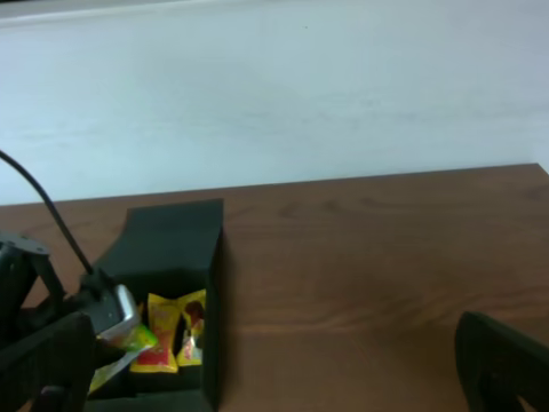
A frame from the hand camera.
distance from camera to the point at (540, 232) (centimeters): 65.9
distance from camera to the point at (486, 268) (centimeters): 61.3
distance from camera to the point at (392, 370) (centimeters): 50.4
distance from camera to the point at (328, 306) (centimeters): 58.3
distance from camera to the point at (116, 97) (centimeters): 69.4
